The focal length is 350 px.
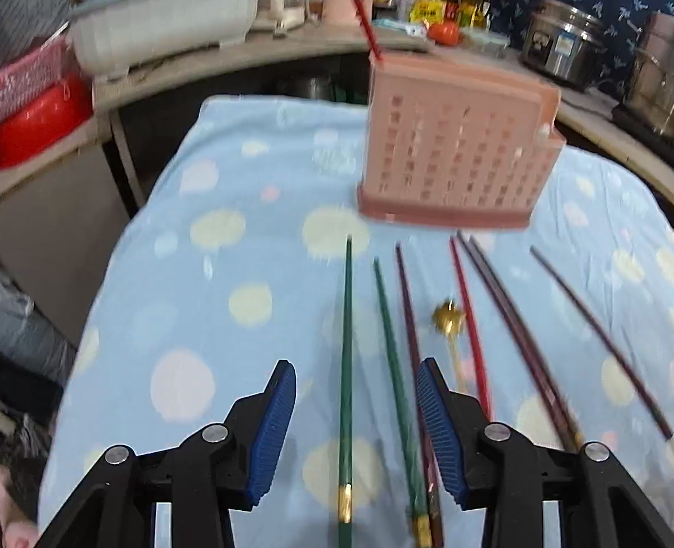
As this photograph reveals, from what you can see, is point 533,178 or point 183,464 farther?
point 533,178

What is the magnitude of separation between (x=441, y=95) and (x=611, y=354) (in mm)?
264

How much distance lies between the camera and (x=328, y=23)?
0.82 meters

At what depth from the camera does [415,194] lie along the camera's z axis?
0.30 meters

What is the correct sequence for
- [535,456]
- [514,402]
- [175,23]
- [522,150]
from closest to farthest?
[535,456] → [514,402] → [522,150] → [175,23]

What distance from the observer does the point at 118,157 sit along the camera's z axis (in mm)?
553

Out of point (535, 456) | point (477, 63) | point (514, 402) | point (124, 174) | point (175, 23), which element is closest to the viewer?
point (535, 456)

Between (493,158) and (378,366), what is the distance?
7.81 inches

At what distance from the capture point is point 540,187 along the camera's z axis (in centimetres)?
29.5

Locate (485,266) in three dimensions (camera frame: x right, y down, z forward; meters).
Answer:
(0.132, -0.006, 0.290)

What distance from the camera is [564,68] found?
719 millimetres

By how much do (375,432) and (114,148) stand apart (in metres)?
0.66

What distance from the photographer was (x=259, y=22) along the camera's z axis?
0.69 metres

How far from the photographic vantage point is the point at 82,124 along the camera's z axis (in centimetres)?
53.2

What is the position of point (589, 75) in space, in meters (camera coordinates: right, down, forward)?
(0.769, -0.621, 0.726)

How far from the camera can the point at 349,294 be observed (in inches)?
10.41

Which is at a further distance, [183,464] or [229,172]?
[229,172]

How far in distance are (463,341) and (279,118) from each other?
356mm

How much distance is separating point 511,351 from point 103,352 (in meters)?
0.31

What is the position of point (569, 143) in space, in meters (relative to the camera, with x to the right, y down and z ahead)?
(0.517, -0.296, 0.609)

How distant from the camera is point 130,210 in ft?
2.13

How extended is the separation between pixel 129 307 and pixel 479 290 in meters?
0.29

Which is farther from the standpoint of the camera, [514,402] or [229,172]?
[229,172]
